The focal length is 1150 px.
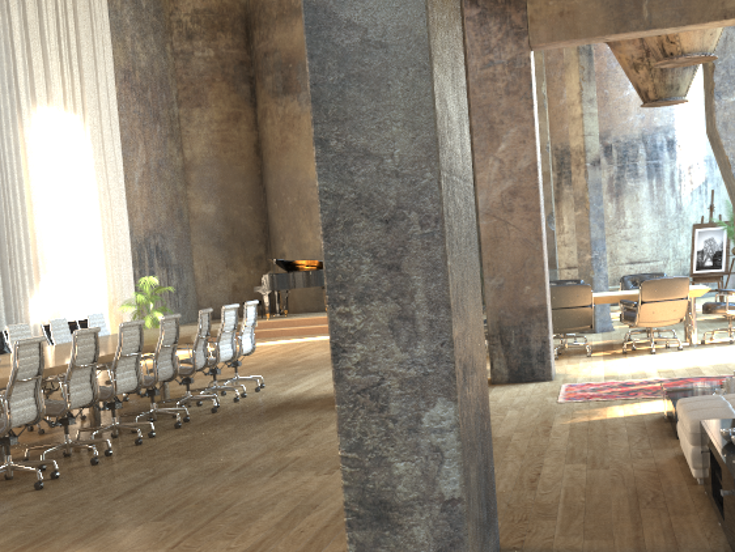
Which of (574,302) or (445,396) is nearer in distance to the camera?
(445,396)

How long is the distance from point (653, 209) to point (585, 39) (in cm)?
1360

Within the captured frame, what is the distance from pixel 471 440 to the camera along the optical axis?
438 cm

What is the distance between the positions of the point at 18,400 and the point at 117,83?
16361 mm

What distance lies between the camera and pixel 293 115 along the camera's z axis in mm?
26171

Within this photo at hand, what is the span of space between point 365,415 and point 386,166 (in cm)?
89

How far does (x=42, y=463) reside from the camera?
26.0 ft

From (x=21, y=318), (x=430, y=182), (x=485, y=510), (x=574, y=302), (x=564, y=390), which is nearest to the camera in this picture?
(x=430, y=182)

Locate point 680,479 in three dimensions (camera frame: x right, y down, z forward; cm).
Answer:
(173, 113, 637)

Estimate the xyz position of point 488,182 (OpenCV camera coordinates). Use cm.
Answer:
(121, -93, 1169)

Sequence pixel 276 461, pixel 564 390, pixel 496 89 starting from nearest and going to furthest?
1. pixel 276 461
2. pixel 564 390
3. pixel 496 89

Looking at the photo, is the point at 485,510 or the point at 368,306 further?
the point at 485,510

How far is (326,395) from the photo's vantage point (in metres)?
11.9

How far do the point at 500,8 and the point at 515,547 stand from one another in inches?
297

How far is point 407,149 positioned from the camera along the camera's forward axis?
160 inches

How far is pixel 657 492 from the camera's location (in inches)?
239

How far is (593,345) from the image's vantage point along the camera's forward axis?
1530 cm

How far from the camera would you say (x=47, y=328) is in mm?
17323

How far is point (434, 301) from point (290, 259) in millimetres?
22595

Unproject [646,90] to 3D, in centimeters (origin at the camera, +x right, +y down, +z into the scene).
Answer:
(478, -316, 2030)

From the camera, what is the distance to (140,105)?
24.3m

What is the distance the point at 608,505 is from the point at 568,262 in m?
19.5

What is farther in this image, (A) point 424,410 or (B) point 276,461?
(B) point 276,461
